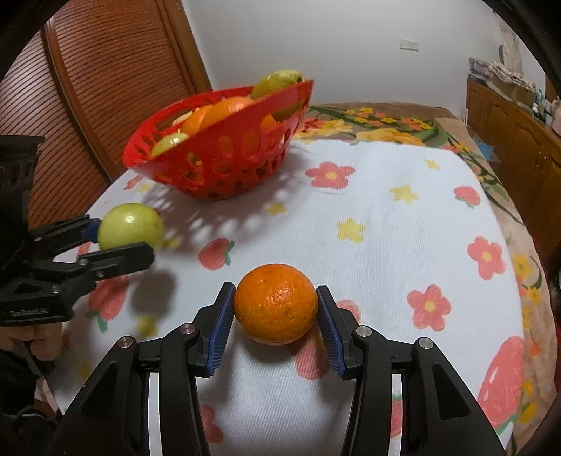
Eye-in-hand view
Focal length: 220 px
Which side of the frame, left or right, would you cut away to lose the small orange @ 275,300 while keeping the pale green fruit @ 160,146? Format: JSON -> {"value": "right"}
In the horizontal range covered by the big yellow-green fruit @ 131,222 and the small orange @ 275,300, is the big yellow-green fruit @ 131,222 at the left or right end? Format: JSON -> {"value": "left"}
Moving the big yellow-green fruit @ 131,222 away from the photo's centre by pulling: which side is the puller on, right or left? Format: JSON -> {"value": "left"}
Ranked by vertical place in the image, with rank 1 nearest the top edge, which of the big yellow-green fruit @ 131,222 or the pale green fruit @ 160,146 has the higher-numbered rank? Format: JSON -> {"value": "the big yellow-green fruit"}
